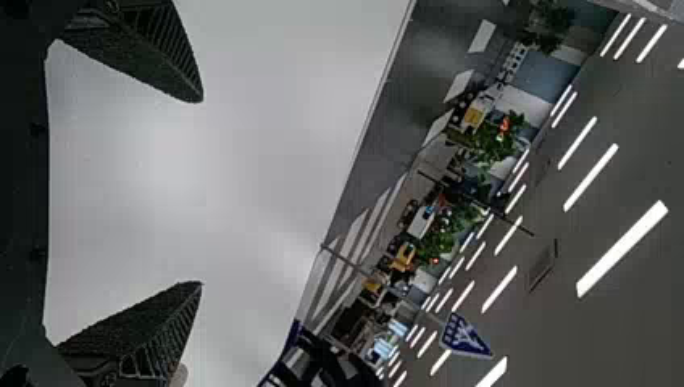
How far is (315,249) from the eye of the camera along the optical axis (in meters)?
0.677

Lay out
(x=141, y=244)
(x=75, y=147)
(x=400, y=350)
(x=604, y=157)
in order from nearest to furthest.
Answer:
(x=75, y=147) → (x=141, y=244) → (x=604, y=157) → (x=400, y=350)

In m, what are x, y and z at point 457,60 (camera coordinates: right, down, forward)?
(1.718, -1.969, 5.196)

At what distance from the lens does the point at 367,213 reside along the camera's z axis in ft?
16.768

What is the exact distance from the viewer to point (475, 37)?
212.79 inches

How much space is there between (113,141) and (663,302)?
3697mm

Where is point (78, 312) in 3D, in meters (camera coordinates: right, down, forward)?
(-0.187, 0.085, 0.244)

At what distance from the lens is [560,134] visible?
7498mm

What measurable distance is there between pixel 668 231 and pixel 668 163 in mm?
977

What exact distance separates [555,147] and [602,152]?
220.4 cm

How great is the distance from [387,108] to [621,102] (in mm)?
4662

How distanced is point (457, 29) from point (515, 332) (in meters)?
4.042

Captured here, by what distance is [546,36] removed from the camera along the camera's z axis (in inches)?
318.44

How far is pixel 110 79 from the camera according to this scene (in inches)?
7.20

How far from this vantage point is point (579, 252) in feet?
13.920

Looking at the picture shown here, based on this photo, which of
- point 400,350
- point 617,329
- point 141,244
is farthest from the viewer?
point 400,350

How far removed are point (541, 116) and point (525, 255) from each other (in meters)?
3.759

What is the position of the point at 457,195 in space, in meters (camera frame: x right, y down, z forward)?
(2.566, 0.086, 7.792)

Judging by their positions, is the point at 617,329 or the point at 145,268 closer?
the point at 145,268

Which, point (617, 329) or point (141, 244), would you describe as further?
point (617, 329)

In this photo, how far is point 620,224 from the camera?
3.772 m

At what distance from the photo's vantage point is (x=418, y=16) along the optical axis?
3067 millimetres

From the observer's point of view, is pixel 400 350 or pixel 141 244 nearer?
pixel 141 244
